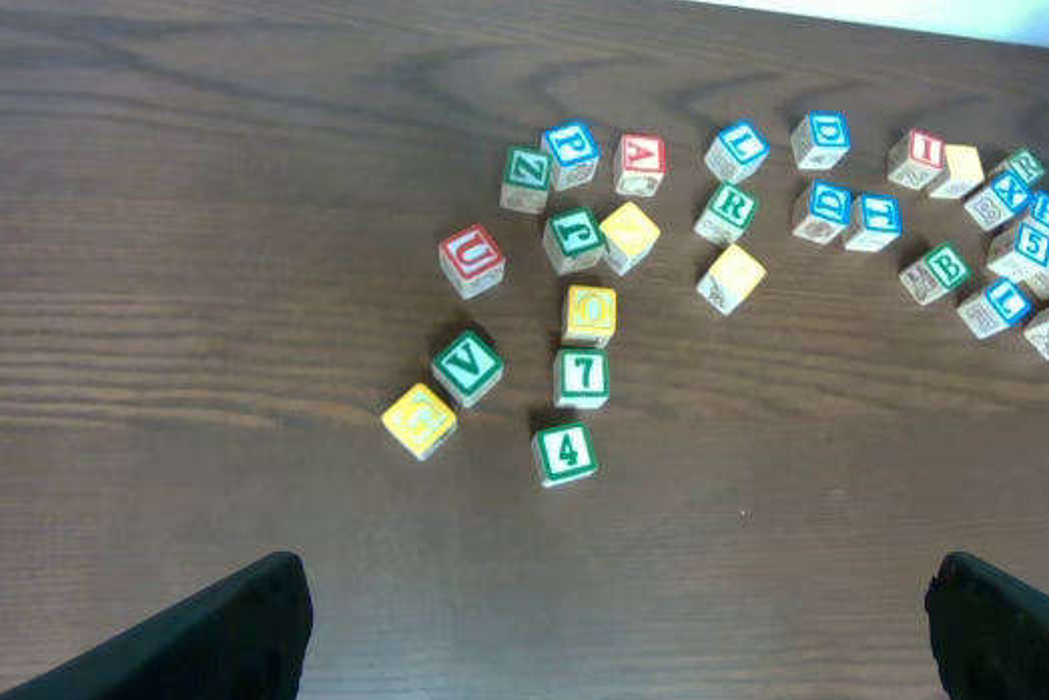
distance from the yellow block at x=590, y=299 to the wooden block at x=420, y=420 is roughly 12 centimeters
Width-wise, the wooden block at x=420, y=420 comes in at 3 centimeters.
To grasp the yellow block at x=590, y=299, the gripper must open about 3 centimeters.
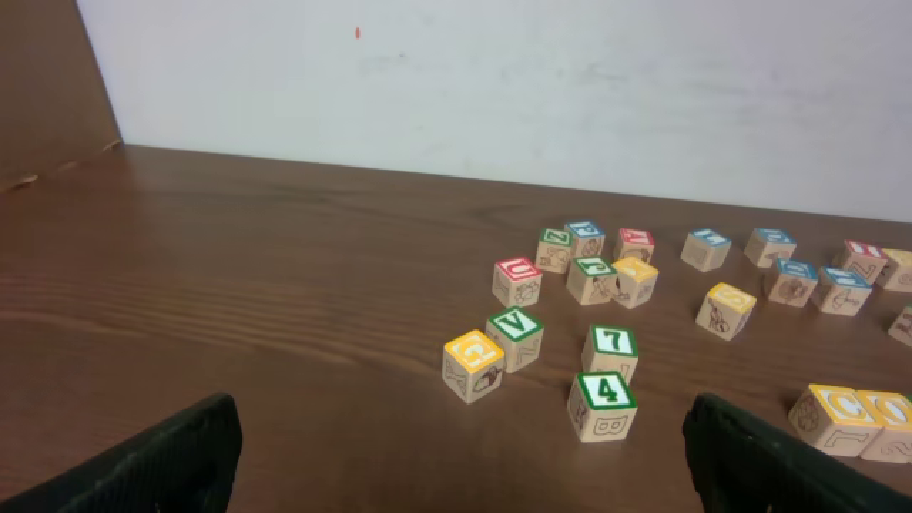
distance from the yellow block at x=631, y=265 to the wooden block at x=603, y=401 is roughly 16 centimeters
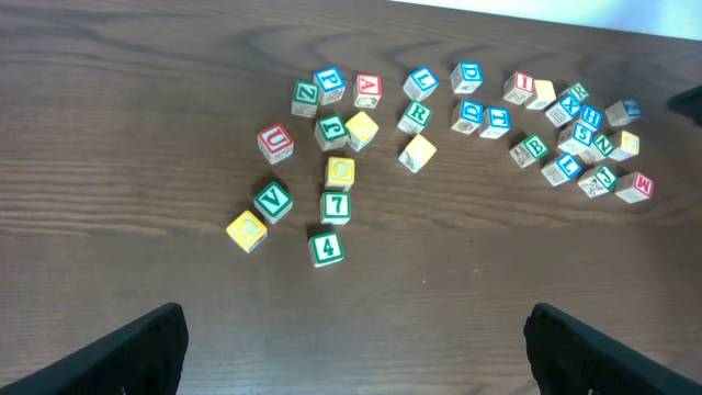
distance from the wooden block at x=247, y=230 to the yellow block at x=362, y=126 is roughly 18 centimeters
